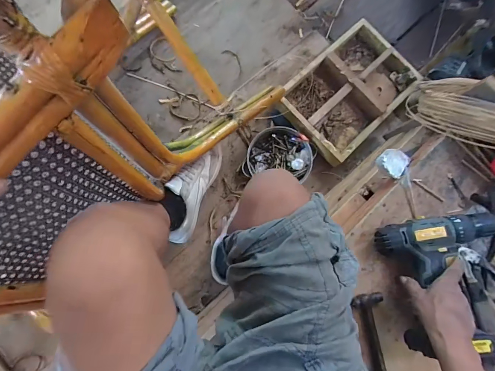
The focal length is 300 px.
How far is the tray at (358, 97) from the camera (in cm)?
84.0
